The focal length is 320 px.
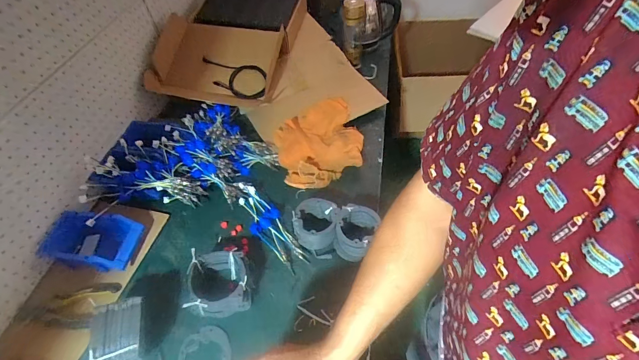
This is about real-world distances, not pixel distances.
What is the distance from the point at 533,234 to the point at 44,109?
912mm

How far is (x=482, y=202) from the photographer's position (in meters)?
0.277

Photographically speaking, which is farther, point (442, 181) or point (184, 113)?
point (184, 113)

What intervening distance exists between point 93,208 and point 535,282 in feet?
3.020

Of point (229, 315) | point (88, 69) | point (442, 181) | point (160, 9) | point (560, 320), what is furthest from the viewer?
point (160, 9)

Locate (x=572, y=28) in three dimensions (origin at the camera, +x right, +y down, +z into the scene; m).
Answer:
(0.141, -0.084, 0.178)

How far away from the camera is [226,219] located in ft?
2.711

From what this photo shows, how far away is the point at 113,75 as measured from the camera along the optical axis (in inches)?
34.87

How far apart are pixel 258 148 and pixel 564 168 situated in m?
0.824

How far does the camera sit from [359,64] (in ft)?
3.971

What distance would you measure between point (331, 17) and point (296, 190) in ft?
3.159

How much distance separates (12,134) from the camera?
65.0cm

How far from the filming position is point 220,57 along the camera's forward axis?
3.705 feet

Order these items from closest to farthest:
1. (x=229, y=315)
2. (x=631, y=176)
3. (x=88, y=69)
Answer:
(x=631, y=176) < (x=229, y=315) < (x=88, y=69)

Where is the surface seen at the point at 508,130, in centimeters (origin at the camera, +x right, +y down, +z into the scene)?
(13.5, -3.6, 23.0)

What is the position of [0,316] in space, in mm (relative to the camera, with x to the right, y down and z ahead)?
(-670, 287, 673)

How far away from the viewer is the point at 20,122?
66.3 centimetres

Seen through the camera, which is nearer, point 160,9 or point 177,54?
point 177,54

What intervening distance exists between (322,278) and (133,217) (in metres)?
0.501

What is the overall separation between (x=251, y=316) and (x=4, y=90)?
2.182 ft

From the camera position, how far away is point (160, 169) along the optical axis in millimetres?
845

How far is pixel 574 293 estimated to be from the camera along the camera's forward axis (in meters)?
0.178
